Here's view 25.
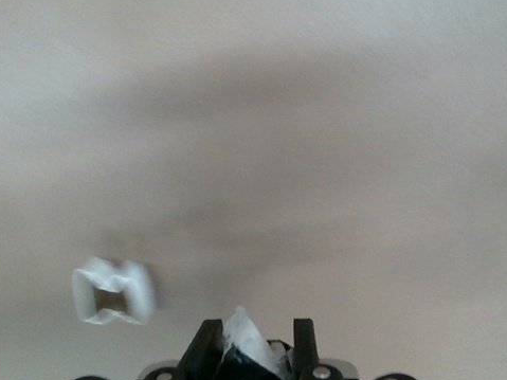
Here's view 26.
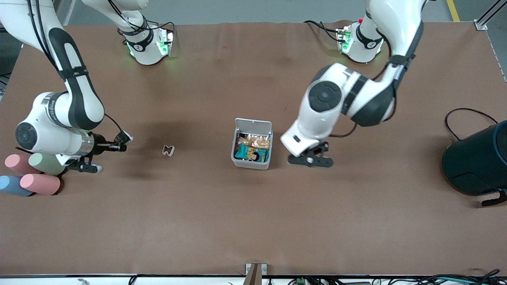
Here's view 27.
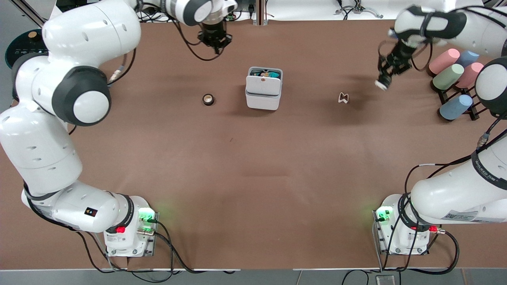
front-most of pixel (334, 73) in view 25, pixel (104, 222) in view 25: pixel (334, 73) in view 25
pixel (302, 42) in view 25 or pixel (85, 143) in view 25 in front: pixel (302, 42) in view 25
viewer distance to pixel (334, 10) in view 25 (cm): 22
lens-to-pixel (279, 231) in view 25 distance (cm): 27
